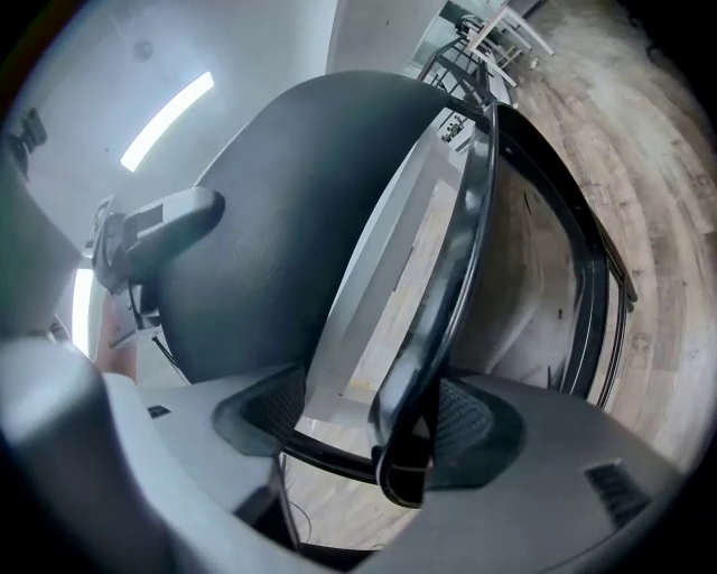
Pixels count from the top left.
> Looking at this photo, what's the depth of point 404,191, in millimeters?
215 millimeters
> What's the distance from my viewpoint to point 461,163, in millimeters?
298 millimeters
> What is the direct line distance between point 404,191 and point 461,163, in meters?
0.233 meters
